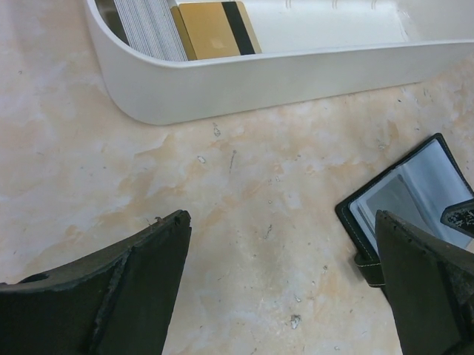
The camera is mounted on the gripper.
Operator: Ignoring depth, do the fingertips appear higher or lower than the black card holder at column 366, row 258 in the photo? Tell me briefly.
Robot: The fingertips are higher in the photo.
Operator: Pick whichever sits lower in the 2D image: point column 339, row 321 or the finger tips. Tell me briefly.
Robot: In the 2D image, point column 339, row 321 appears lower than the finger tips.
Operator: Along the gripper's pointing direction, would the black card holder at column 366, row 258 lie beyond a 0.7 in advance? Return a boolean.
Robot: true
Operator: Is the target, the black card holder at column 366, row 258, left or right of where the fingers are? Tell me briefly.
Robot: Looks like right.
